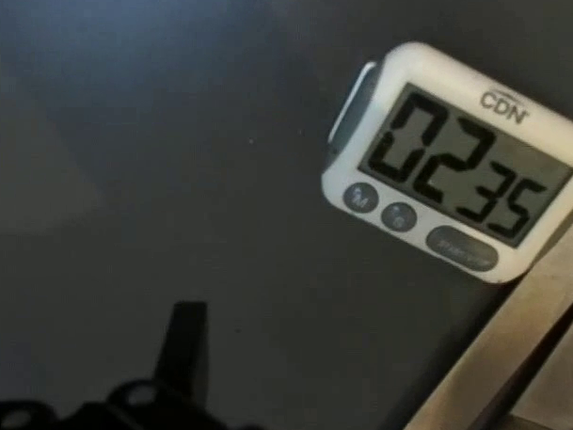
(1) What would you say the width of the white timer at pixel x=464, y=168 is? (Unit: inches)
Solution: 3.3in
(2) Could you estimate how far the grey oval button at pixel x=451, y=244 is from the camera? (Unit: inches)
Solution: 9.5in
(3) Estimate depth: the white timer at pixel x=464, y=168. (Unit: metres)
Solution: 0.231m
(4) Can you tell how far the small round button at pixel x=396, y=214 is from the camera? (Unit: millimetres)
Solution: 239mm
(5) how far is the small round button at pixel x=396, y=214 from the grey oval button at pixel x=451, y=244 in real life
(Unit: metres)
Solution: 0.022m
